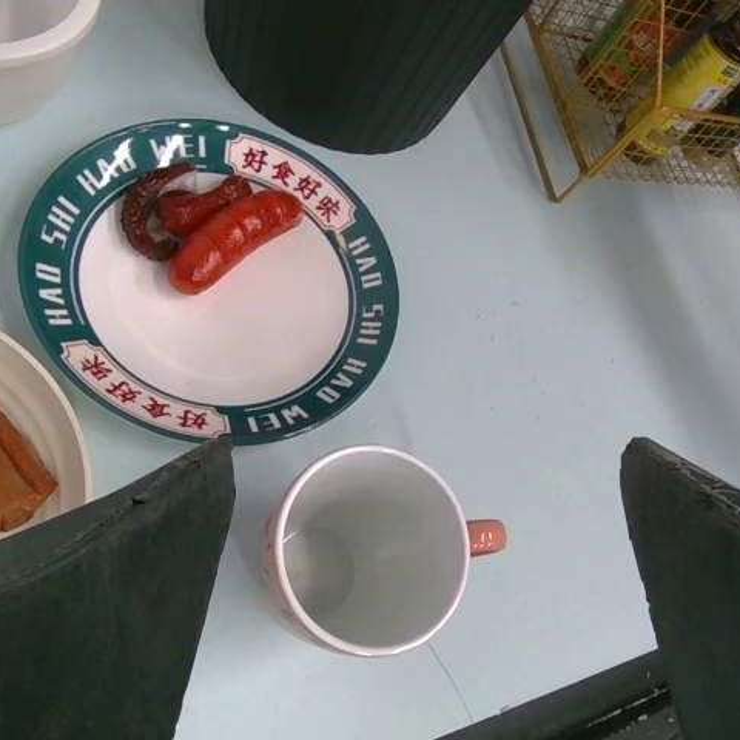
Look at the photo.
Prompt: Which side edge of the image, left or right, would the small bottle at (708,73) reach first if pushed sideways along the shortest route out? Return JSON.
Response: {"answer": "right"}

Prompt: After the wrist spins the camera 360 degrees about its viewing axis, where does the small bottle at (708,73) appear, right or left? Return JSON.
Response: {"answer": "right"}

